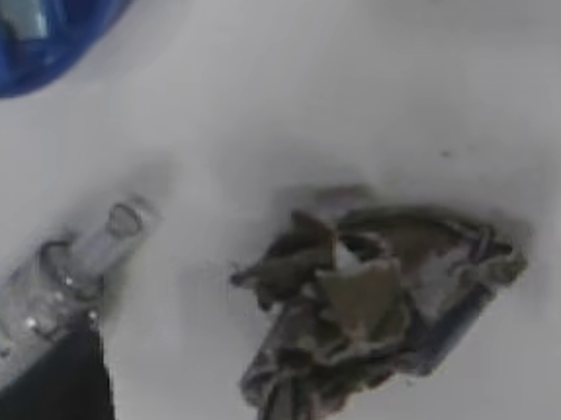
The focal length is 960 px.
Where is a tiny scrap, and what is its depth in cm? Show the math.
Position in the image: (374, 290)
Edge pixels: (264, 259), (396, 375)
Span in the image = √((396 - 264)² + (375 - 259)²) = 176 px
True span ≈ 2.4 cm
Distance from the camera = focal length · true span / span in the image = 960 · 2.4 / 176 = 13.1 cm
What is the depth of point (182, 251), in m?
0.14
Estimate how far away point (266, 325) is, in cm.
14.3
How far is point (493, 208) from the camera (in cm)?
13.4
